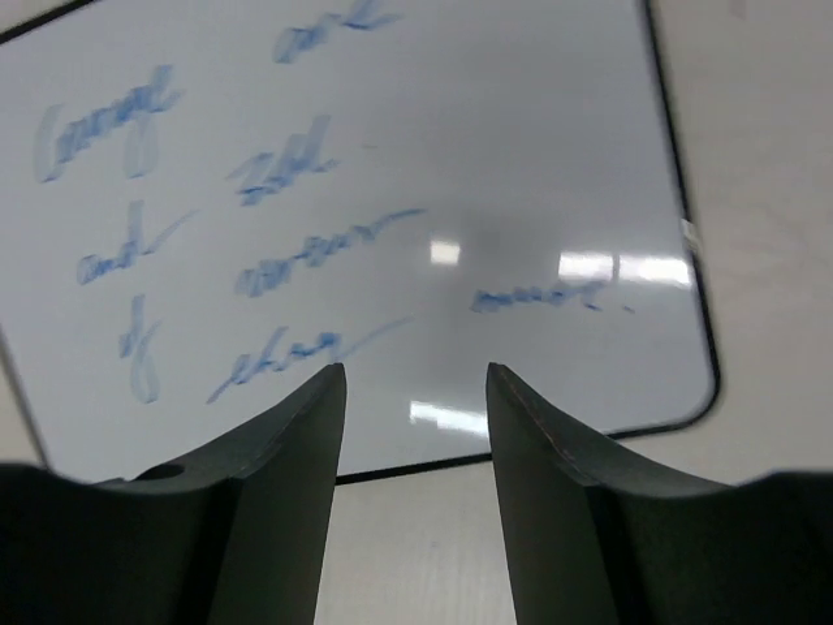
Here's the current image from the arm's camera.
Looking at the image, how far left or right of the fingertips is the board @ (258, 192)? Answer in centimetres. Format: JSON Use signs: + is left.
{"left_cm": 8.6}
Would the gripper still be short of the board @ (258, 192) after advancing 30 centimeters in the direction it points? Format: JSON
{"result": false}
